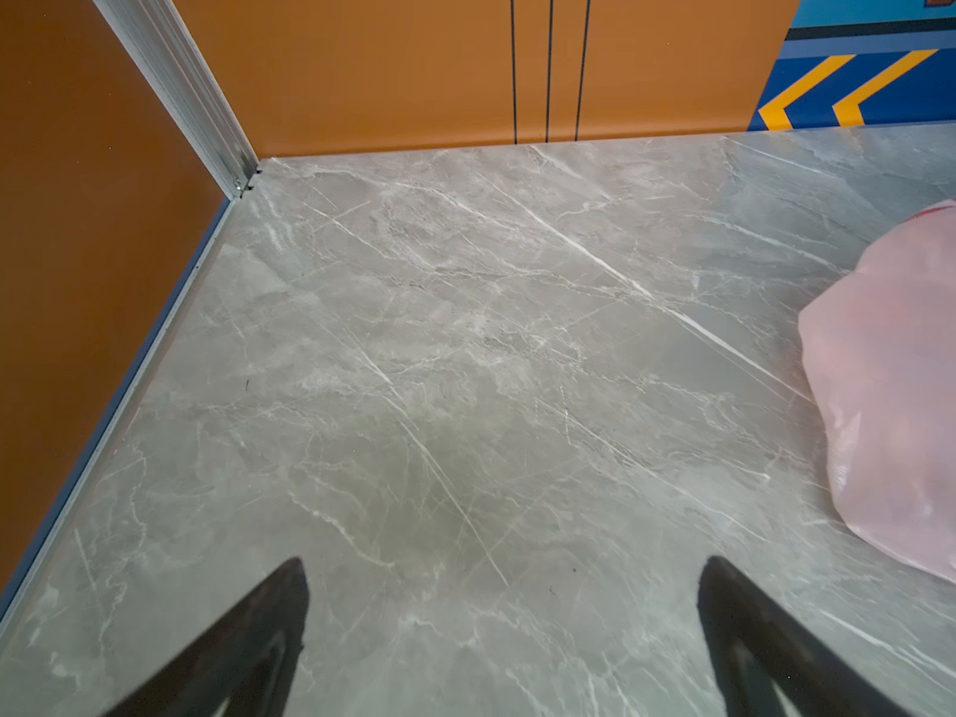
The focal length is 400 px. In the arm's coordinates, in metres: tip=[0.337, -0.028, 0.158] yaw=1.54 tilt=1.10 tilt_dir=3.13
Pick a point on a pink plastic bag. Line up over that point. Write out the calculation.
Pink plastic bag: at (936, 334)
Going straight down, the gripper lands at: (514, 628)
Offset right in the image ≈ 0.217 m
Offset up in the image ≈ 0.109 m
Image right, in the arm's axes = (cos(yaw), sin(yaw)) = (cos(1.54), sin(1.54)) = (0.031, 1.000)
Image up, in the arm's axes = (-sin(yaw), cos(yaw)) = (-1.000, 0.031)
Move = offset right · image right + offset up · image up = 0.217 · (0.031, 1.000) + 0.109 · (-1.000, 0.031) = (-0.102, 0.220) m
New position = tip + move = (0.337, -0.028) + (-0.102, 0.220) = (0.235, 0.192) m
Length of the move = √((-0.102)² + 0.220²) = 0.242 m
Lined up before moving (within 0.02 m)? 0.242 ≥ 0.02, so no
